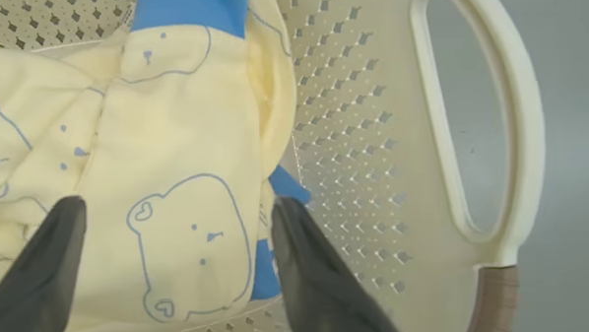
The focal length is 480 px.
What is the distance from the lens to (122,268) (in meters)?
0.209

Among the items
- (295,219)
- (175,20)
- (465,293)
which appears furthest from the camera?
(175,20)

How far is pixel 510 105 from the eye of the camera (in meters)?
0.168

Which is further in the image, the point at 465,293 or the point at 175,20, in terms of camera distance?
the point at 175,20

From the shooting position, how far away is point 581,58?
0.388 m

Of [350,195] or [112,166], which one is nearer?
[112,166]

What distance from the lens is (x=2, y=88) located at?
185 mm

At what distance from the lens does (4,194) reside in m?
0.173

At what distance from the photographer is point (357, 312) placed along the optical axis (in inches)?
3.09

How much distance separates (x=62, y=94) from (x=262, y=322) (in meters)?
0.150

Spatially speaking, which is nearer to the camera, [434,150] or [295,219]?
[295,219]

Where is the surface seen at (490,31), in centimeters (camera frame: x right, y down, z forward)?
(6.1, -4.3, 16.9)

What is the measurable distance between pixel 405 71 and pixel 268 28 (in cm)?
7.9

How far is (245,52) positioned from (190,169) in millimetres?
70

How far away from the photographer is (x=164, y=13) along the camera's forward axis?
0.223m

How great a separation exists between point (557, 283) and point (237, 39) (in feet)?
0.899

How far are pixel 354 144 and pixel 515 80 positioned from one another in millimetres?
85

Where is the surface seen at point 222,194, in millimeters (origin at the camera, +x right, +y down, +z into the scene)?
(-34, 14, 231)

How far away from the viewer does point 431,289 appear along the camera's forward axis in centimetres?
20.3

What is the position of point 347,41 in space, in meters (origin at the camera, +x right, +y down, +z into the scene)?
(0.023, -0.056, 0.226)

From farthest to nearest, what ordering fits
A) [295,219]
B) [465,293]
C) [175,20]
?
[175,20] → [465,293] → [295,219]

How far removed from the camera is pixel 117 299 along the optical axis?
213 mm

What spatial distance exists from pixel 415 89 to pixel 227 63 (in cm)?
8.7
